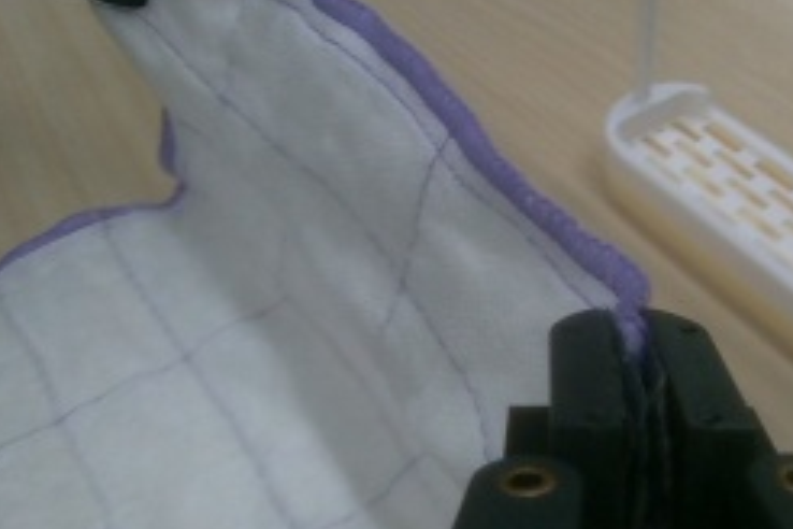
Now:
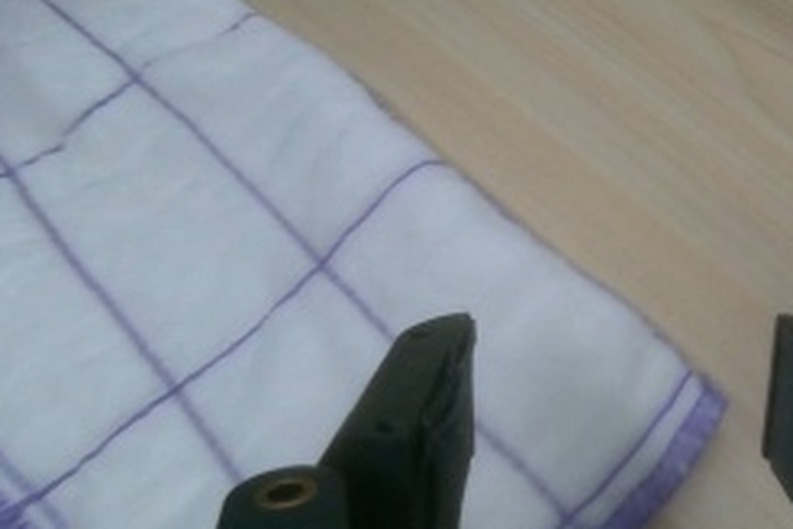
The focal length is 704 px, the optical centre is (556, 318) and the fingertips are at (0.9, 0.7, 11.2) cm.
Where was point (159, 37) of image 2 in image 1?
[208, 317]
